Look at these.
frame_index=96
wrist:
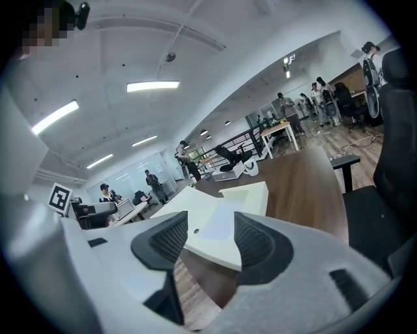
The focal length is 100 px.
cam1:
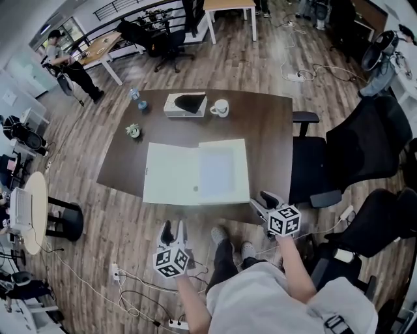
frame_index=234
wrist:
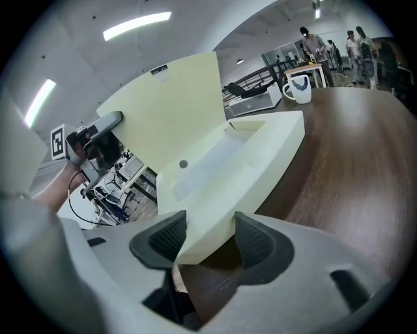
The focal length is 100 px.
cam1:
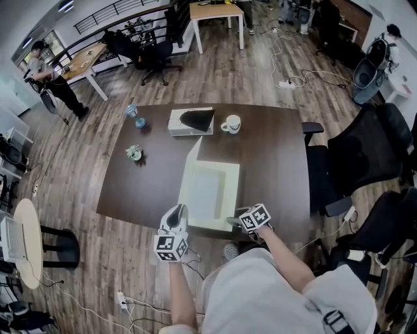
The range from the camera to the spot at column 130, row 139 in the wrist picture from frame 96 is 4.1 m.
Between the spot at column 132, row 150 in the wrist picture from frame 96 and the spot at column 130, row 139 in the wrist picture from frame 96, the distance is 0.6 m.
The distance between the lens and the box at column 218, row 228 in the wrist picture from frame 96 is 0.3 m.
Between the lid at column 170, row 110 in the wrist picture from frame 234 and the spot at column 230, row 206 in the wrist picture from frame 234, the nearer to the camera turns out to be the spot at column 230, row 206 in the wrist picture from frame 234.
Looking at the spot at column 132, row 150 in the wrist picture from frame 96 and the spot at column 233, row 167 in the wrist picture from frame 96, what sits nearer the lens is the spot at column 233, row 167 in the wrist picture from frame 96.
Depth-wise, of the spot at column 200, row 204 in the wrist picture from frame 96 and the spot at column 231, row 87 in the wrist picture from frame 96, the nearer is the spot at column 200, row 204 in the wrist picture from frame 96.
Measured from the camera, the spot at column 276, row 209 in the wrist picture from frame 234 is 0.1 m away.
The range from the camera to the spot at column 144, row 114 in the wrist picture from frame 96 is 3.5 m.
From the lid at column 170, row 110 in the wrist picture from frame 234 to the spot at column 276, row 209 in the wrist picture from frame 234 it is 0.3 m.
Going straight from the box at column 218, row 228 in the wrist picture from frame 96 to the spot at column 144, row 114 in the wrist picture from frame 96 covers 4.8 m.
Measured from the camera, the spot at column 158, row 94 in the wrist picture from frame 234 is 0.2 m away.
